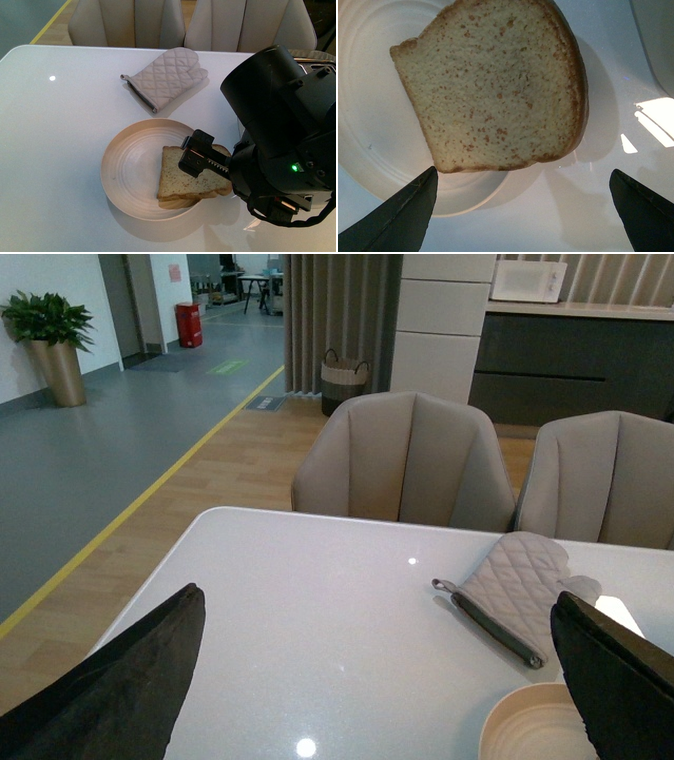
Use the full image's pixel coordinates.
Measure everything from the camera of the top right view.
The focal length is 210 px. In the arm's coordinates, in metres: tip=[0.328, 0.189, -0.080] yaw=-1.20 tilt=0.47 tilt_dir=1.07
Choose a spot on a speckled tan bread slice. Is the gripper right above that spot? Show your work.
Speckled tan bread slice: pixel (496, 89)
Going straight down, the gripper lands at: (533, 158)
Error right in the picture ≈ -0.025 m
Error up in the picture ≈ 0.041 m
Picture right, in the arm's axes = (cos(yaw), sin(yaw)) = (cos(-1.20), sin(-1.20)) = (0.362, -0.932)
Picture up, in the arm's axes = (-sin(yaw), cos(yaw)) = (0.932, 0.362)
Move = error right × picture right + error up × picture up = -0.025 × (0.362, -0.932) + 0.041 × (0.932, 0.362) = (0.029, 0.038) m
New position = tip + move = (0.328, 0.189) + (0.029, 0.038) = (0.357, 0.227) m
Distance to move = √(0.029² + 0.038²) = 0.048 m
Lined up (within 0.02 m)? 0.048 ≥ 0.02, so no
